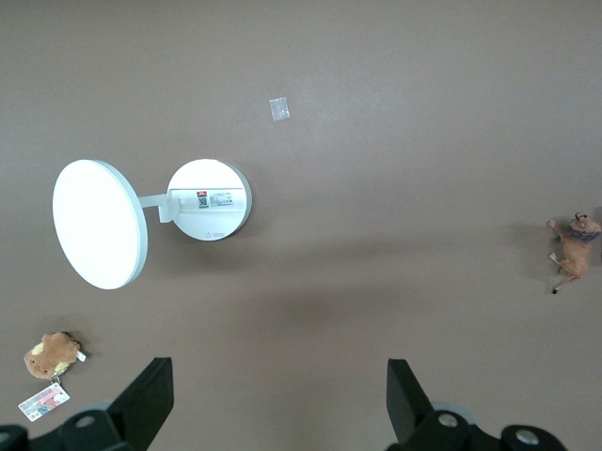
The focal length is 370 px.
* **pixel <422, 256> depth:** 55.2 cm
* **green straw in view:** nope
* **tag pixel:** <44, 401>
